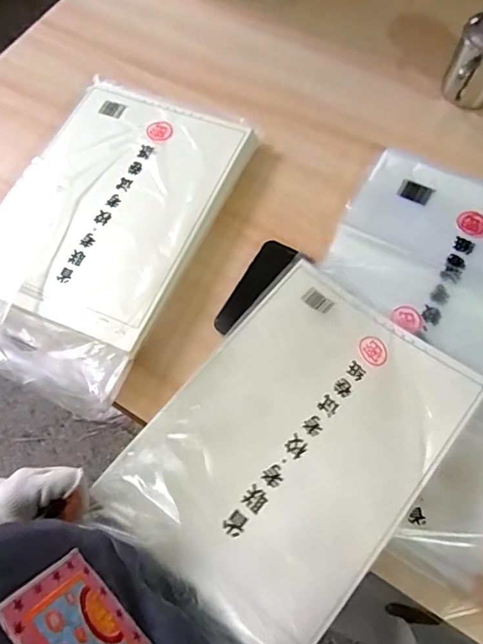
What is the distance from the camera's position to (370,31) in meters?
0.847

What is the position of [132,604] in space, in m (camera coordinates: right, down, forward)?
(-0.075, 0.194, 0.319)

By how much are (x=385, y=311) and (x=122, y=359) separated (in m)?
0.329

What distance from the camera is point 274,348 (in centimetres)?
54.9

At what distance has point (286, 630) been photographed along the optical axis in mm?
419

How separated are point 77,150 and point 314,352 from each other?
452 millimetres

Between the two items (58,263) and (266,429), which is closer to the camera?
(266,429)

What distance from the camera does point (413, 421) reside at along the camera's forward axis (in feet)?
1.745

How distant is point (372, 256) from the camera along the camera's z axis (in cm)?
65.4

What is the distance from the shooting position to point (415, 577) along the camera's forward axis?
49.4cm

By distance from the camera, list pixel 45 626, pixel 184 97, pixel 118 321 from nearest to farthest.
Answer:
pixel 45 626, pixel 118 321, pixel 184 97

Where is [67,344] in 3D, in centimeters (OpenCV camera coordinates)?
(-21.5, 2.8, 58.4)

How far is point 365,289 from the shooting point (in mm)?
635

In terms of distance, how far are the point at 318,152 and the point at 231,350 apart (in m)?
0.358

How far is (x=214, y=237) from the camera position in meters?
0.676

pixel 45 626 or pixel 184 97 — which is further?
pixel 184 97

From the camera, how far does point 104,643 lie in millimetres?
261

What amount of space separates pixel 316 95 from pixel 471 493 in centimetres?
60.1

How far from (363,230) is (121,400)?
386 millimetres

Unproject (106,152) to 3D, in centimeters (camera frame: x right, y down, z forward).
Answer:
(-19.4, -24.2, 70.2)

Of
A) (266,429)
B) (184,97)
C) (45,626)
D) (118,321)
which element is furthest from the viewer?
(184,97)

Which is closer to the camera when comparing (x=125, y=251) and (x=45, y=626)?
(x=45, y=626)

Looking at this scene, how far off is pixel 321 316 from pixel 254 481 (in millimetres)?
227
